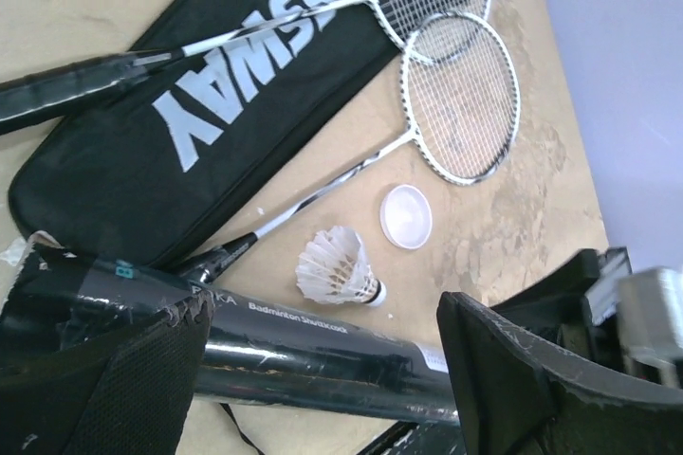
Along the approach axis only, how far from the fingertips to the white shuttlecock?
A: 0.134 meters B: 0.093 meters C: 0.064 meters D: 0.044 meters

A

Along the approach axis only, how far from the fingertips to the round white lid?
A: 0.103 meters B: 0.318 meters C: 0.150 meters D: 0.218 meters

D

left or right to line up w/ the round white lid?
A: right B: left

A

